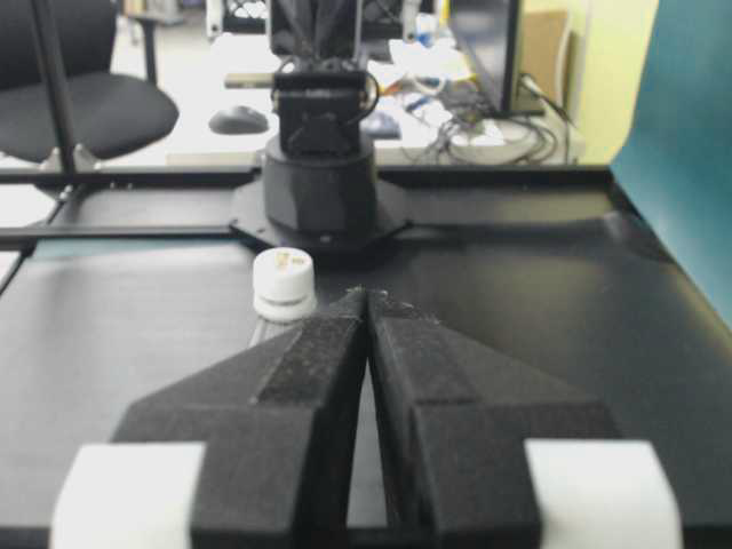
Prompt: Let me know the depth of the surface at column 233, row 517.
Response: approximately 78 millimetres

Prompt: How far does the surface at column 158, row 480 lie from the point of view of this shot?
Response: approximately 78 millimetres

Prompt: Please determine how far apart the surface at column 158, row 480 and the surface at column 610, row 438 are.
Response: approximately 48 millimetres

